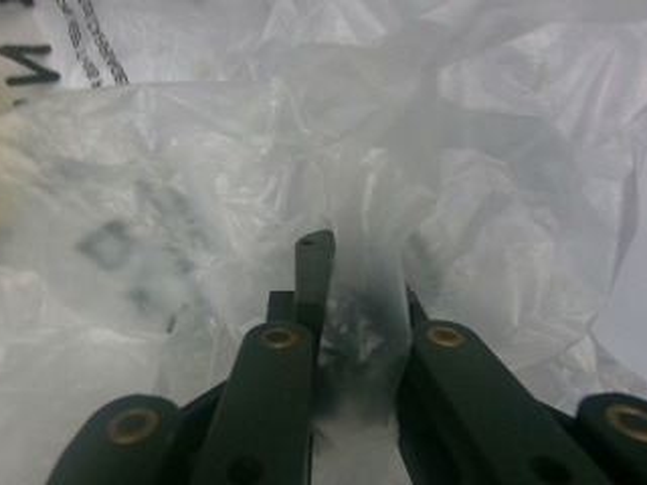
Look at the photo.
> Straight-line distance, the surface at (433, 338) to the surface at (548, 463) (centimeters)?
roughly 2.6 centimeters
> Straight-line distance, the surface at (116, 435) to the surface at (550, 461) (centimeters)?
roughly 5.1 centimeters
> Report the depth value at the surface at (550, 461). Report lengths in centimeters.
About 4.9 centimeters from the camera.
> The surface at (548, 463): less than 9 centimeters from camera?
Yes.
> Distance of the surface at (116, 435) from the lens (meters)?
The depth is 0.053 meters.
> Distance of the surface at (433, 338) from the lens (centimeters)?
Looks like 7.2 centimeters.
